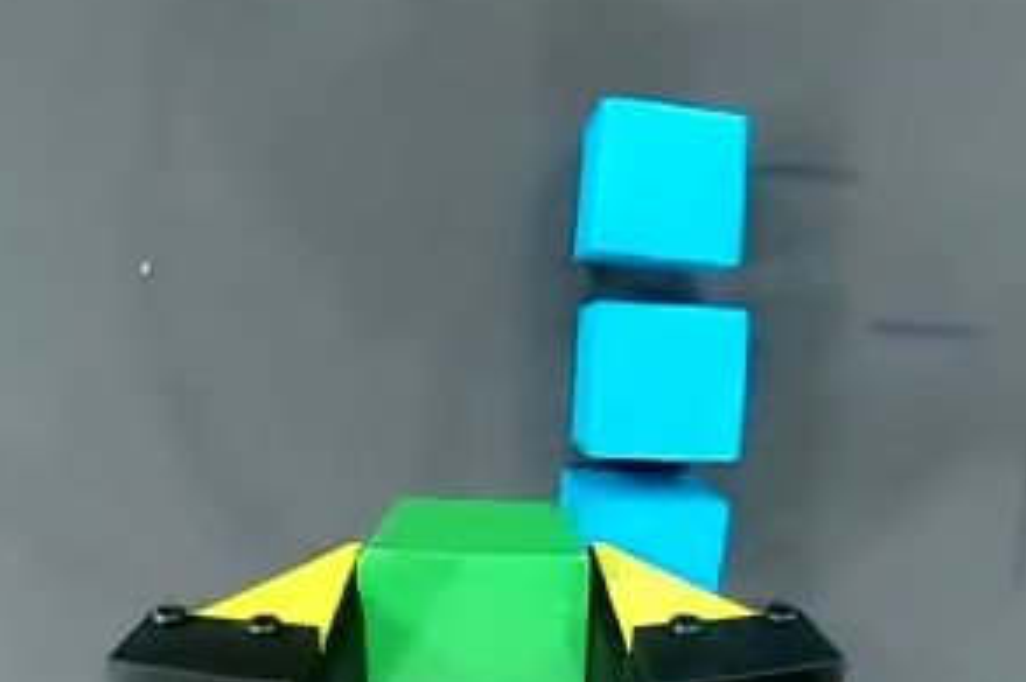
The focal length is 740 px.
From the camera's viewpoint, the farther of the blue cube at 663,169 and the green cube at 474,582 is the blue cube.
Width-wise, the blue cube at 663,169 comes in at 32mm.
